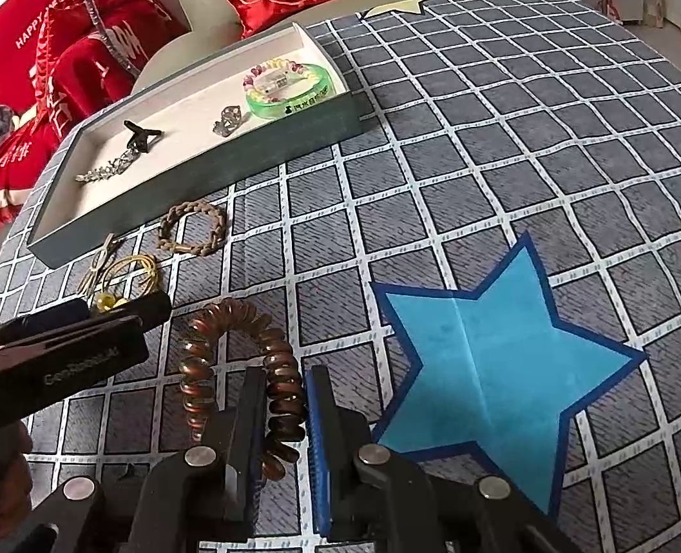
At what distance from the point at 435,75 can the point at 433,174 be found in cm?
12.6

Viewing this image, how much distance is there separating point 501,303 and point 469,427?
0.058 meters

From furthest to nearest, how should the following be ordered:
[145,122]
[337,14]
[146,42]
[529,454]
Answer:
[146,42]
[337,14]
[145,122]
[529,454]

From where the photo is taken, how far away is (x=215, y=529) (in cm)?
6.0

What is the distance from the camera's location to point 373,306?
18.9cm

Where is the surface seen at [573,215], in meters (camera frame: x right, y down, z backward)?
(0.127, -0.032, -0.187)

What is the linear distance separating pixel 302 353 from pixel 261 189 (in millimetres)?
126

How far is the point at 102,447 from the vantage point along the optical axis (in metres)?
0.174

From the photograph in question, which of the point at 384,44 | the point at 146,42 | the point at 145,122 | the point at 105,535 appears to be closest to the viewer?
the point at 105,535

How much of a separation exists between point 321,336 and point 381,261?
0.049 metres

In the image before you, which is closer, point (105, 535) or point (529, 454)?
point (105, 535)

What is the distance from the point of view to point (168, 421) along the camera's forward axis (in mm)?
176

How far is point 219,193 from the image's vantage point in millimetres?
271

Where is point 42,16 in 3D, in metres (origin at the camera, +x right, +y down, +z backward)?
(-1.100, -1.034, -0.952)

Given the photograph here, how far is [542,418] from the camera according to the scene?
0.453 feet

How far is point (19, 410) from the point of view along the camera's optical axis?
0.323 ft

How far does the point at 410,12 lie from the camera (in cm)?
39.3

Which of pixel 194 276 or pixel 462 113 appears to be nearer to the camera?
pixel 194 276

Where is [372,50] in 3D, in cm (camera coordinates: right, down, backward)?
(3.8, -22.1, -34.6)

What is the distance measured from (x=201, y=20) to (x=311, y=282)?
1.186 metres

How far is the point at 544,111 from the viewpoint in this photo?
237 mm

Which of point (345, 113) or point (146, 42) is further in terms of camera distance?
point (146, 42)

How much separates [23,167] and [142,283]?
3.431 ft
